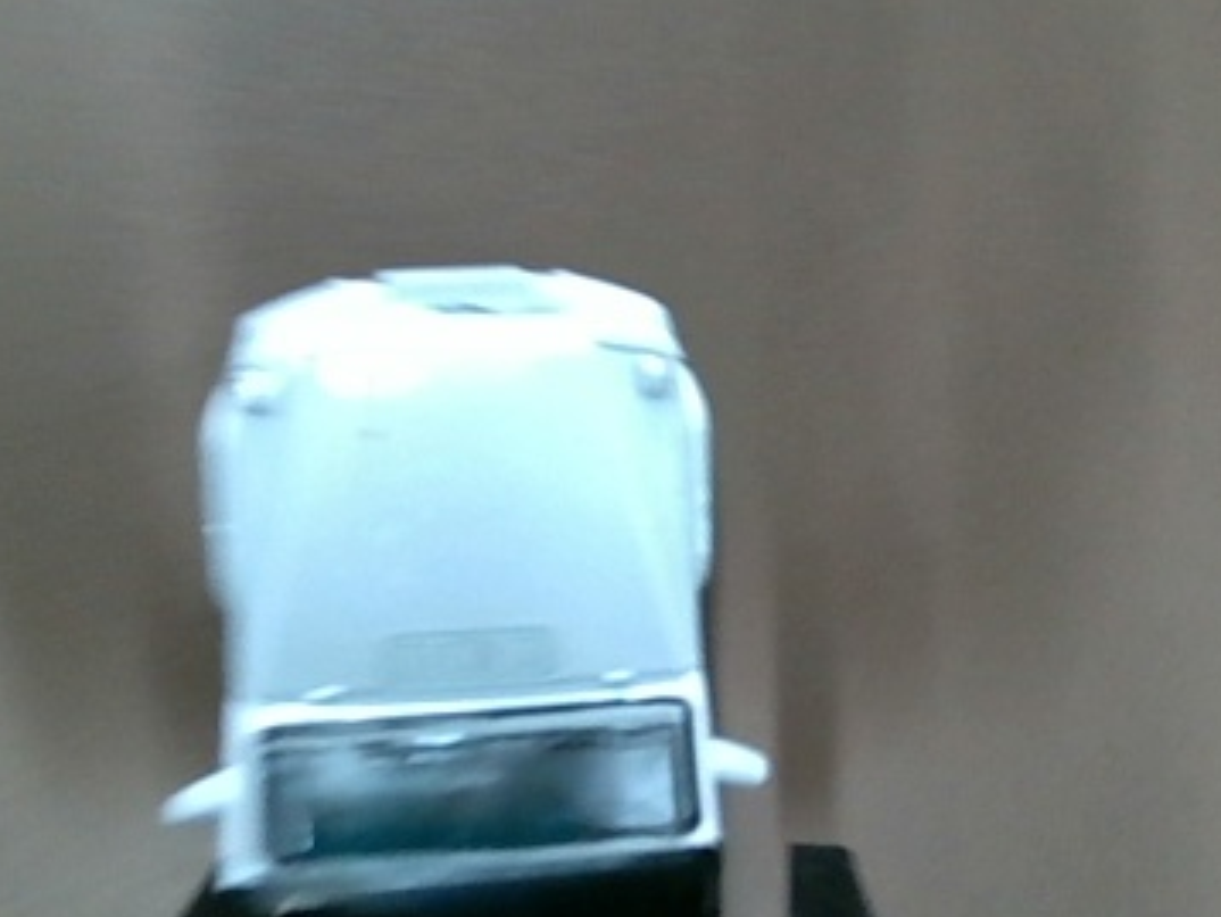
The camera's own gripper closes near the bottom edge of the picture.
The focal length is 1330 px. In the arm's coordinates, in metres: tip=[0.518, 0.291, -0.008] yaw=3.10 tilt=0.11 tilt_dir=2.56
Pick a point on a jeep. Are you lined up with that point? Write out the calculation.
Jeep: at (462, 553)
Where the gripper would land: (541, 913)
Offset right in the image ≈ -0.006 m
Offset up in the image ≈ 0.056 m
Image right, in the arm's axes = (cos(yaw), sin(yaw)) = (cos(3.10), sin(3.10)) = (-0.999, 0.042)
Image up, in the arm's axes = (-sin(yaw), cos(yaw)) = (-0.042, -0.999)
Move = offset right · image right + offset up · image up = -0.006 · (-0.999, 0.042) + 0.056 · (-0.042, -0.999) = (0.004, -0.056) m
Target = tip + move = (0.518, 0.291) + (0.004, -0.056) = (0.522, 0.235) m
Length of the move = √(0.004² + (-0.056)²) = 0.056 m
Lined up (within 0.02 m)? 0.056 ≥ 0.02, so no
